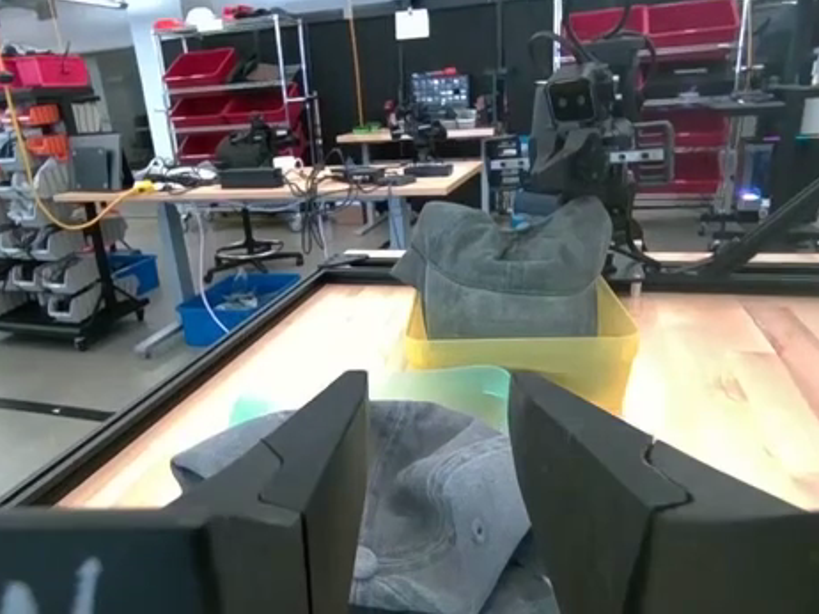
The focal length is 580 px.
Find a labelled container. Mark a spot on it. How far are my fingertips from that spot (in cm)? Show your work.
Where the fingertips would meet: at (443, 401), depth: about 11.0 cm
Labelled container: at (201, 70), depth: about 505.2 cm
Ahead = object depth - fingertip depth = 505.2 - 11.0 = 494.2 cm
Right of the fingertips: about -167.9 cm
Down from the fingertips: about -205.3 cm
Straight-line distance = sqrt(ahead^2 + right^2 + down^2) = sqrt(494.2^2 + (-167.9)^2 + (-205.3)^2) = 560.9 cm
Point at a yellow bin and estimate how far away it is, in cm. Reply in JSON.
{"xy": [584, 362], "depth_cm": 44.9}
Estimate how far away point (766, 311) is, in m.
0.641
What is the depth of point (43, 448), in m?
2.123
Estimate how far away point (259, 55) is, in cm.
515.5
